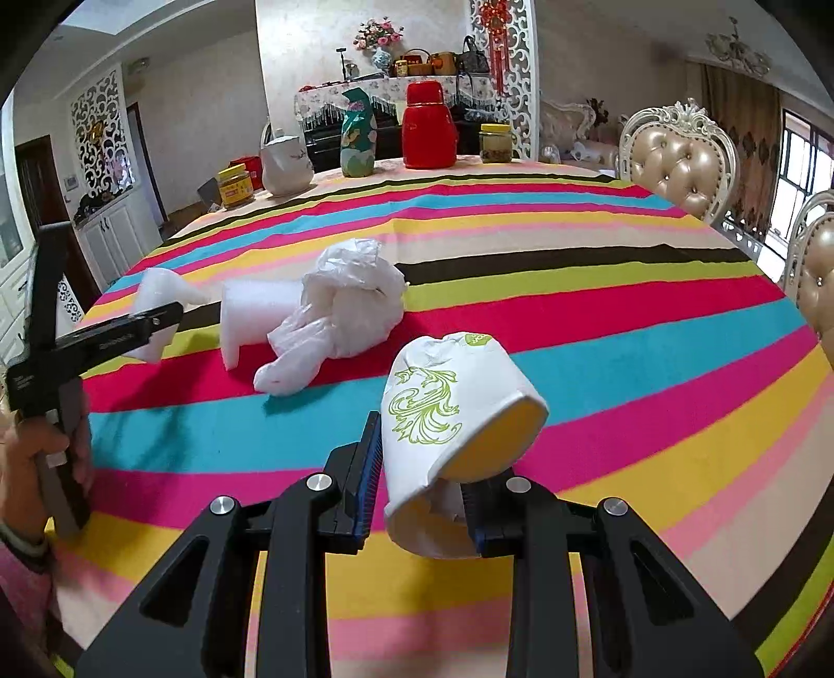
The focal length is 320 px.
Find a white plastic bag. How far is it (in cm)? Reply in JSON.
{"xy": [352, 298], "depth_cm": 21.5}
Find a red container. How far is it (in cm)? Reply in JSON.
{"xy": [430, 133], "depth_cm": 65.4}
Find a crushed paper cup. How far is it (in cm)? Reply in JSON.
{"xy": [462, 413], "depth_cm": 7.6}
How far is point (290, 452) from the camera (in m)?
0.177
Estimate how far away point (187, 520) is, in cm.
13.6
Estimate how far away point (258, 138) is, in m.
2.642
